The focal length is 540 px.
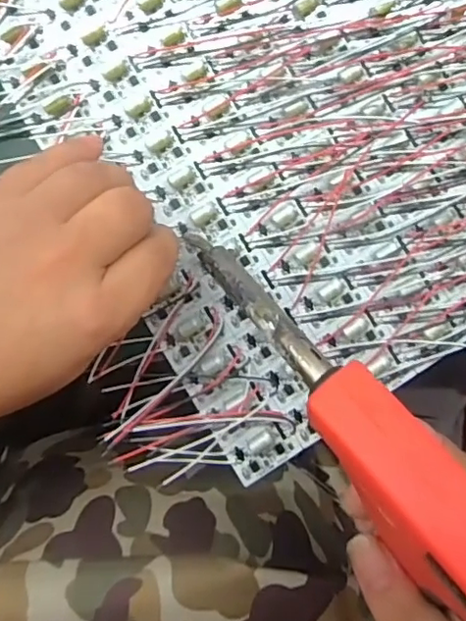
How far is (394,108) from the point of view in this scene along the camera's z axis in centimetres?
26.9

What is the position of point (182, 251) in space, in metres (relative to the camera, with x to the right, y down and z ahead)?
(-0.026, -0.035, 0.286)

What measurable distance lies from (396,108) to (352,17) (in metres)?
0.055

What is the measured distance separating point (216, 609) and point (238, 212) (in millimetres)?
185

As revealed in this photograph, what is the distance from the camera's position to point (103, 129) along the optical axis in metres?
0.277

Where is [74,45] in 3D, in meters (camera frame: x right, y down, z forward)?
(-0.086, -0.144, 0.271)

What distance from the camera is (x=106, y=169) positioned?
232mm

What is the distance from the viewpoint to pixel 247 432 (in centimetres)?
30.2

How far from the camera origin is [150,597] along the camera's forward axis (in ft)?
0.951

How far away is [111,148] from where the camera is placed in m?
0.279

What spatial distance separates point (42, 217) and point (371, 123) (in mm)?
172

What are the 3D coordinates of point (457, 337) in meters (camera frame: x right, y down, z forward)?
(0.118, 0.010, 0.287)

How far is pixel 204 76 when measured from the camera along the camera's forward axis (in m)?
0.270

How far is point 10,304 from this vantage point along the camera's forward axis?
0.204 m

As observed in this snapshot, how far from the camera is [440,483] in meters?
0.187
